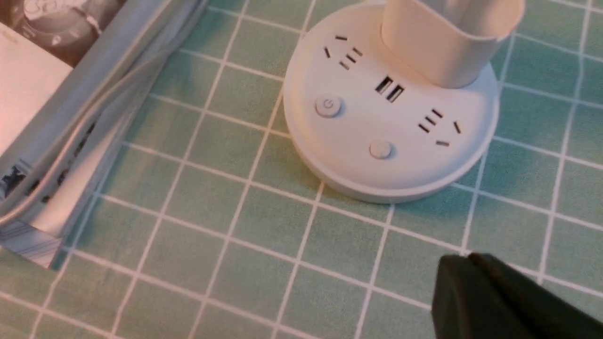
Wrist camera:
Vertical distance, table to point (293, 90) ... 25 mm
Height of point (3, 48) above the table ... 43 mm
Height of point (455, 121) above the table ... 27 mm
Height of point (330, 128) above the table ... 27 mm
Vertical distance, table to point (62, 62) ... 41 mm
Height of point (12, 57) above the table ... 43 mm
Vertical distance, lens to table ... 272 mm
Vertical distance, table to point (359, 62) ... 27 mm
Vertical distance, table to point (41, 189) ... 16 mm
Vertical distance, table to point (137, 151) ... 0 mm
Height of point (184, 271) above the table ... 0 mm
